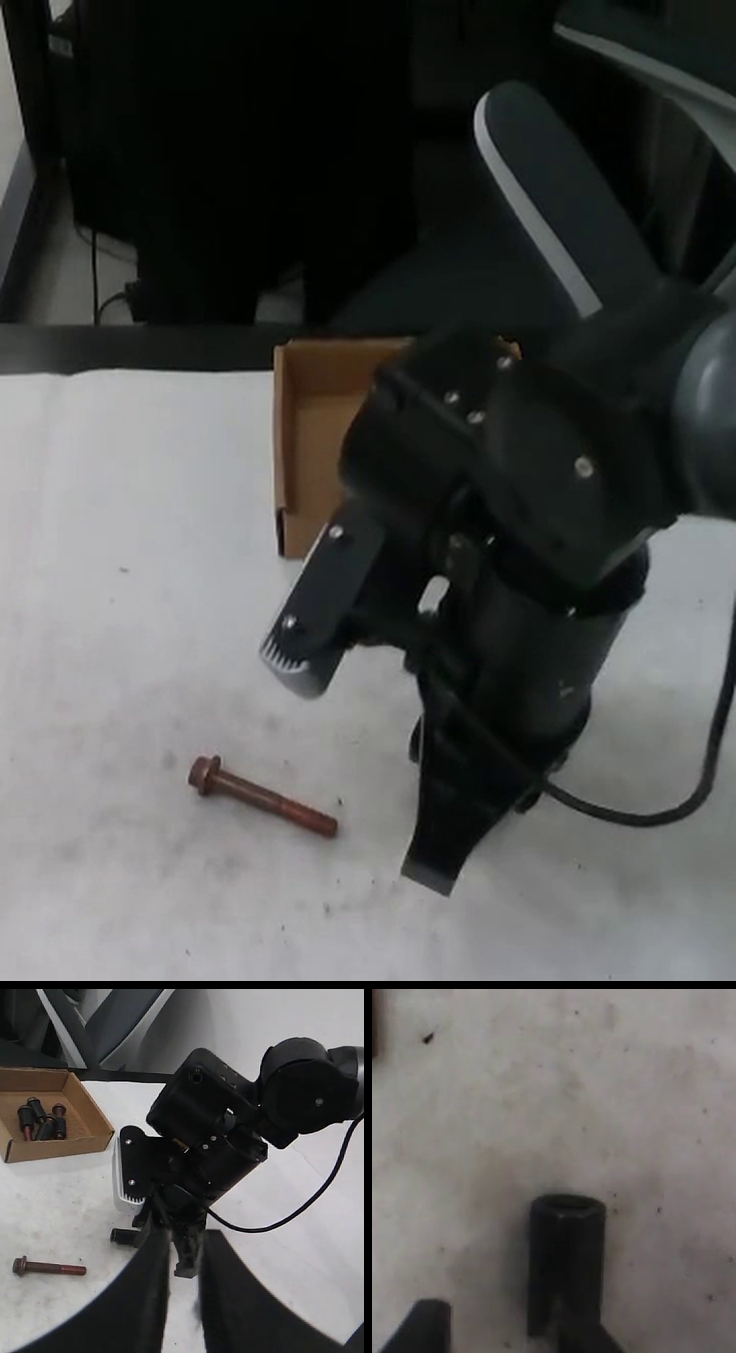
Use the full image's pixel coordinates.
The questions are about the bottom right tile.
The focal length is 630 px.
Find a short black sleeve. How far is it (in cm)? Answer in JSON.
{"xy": [565, 1258], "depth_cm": 14.4}
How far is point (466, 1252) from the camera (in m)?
0.156
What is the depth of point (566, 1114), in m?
0.152
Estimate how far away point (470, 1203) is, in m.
0.154
